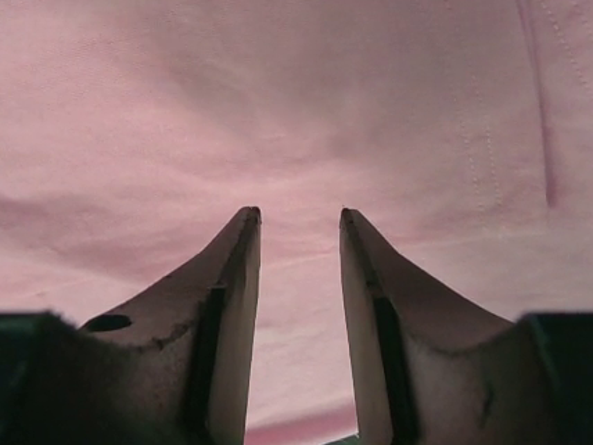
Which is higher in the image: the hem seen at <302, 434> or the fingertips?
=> the fingertips
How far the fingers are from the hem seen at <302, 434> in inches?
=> 9.1 inches
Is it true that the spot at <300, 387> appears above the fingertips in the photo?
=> no
